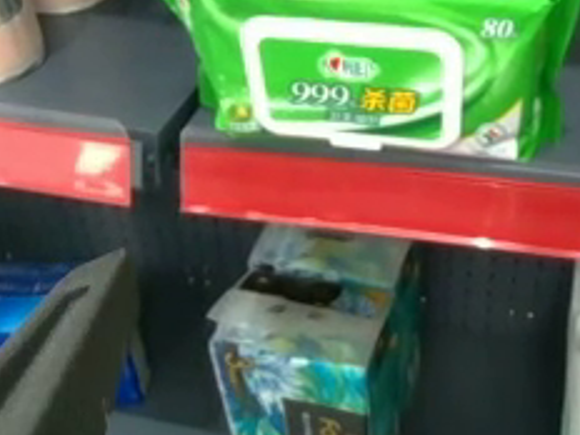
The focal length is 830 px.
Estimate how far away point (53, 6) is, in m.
0.58
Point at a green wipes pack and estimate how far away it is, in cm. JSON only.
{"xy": [363, 48], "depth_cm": 40.5}
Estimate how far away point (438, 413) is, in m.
0.82
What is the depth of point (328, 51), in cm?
40.9
